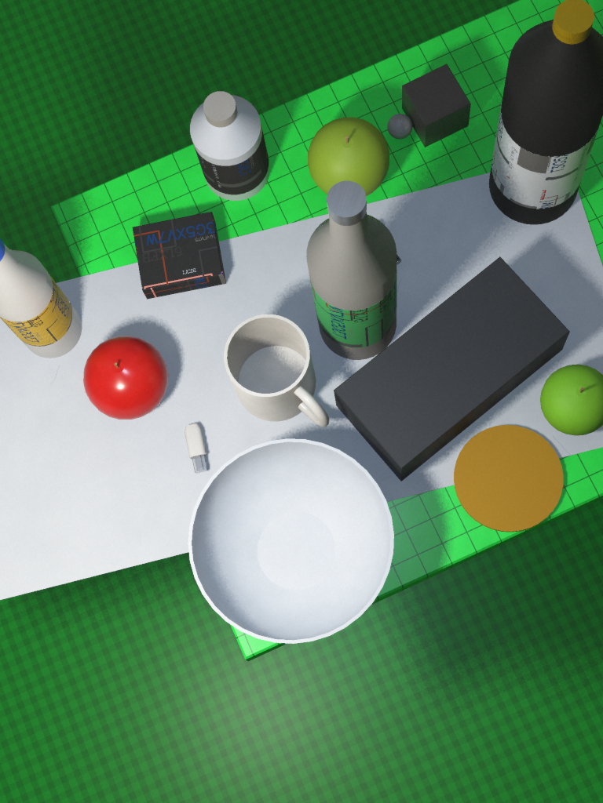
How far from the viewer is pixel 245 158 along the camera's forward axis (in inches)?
48.88

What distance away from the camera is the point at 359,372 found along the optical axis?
1.208m

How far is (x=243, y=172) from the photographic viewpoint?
4.157ft

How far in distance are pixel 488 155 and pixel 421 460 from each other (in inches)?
12.88

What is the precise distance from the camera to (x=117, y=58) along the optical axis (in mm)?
2138

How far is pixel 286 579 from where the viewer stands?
48.03 inches

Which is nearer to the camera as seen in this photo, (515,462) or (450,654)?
(515,462)

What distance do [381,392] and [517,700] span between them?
800mm

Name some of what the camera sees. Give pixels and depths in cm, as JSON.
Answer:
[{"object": "box", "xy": [179, 255], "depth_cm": 128.5}, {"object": "plug", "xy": [196, 447], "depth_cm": 125.0}]

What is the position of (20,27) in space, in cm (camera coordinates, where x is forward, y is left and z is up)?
(216.5, 46.4, 61.8)

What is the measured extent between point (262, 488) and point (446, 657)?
0.732 meters

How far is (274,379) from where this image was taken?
127.0cm

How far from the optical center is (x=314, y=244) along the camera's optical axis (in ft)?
3.571

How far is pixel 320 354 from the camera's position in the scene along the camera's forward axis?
50.29 inches

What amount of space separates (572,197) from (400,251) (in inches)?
6.87

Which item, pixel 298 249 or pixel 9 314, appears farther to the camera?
pixel 298 249

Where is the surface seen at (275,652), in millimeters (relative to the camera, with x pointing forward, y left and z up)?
(1878, 38, -360)

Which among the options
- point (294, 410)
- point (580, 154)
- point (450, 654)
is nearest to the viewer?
point (580, 154)
